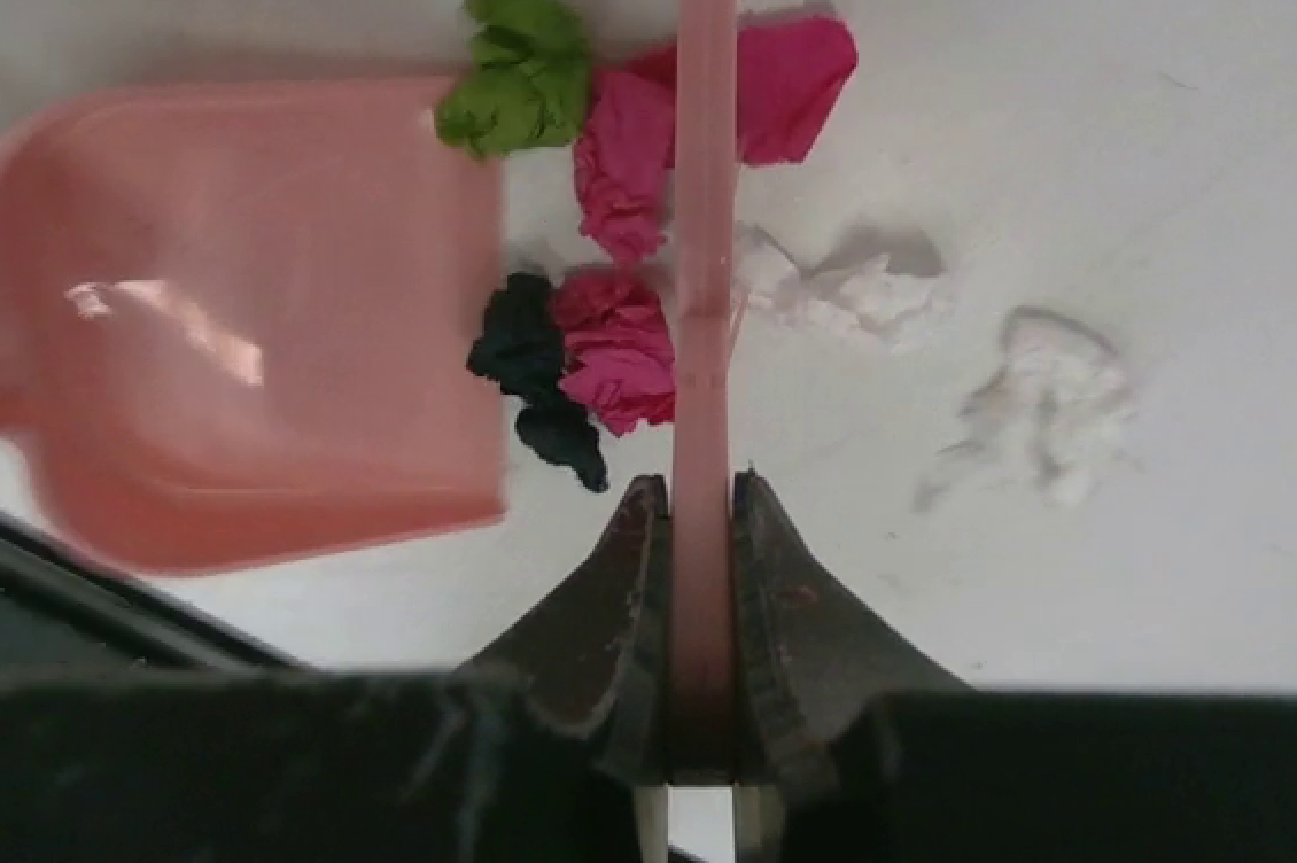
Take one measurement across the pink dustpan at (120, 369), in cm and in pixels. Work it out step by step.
Actual size: about 12.8 cm
Opposite edges: (110, 95), (128, 567)
Apparent size = sqrt((128 - 110)^2 + (567 - 95)^2) = 472 px
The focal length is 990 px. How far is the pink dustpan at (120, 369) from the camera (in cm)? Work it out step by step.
Depth = focal length * actual size / apparent size = 990 * 12.8 / 472 = 26.8 cm
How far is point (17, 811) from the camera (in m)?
0.03
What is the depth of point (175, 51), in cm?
25.3
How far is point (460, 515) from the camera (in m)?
0.32
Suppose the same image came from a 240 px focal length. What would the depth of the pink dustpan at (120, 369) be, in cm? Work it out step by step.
Depth = focal length * actual size / apparent size = 240 * 12.8 / 472 = 6.5 cm
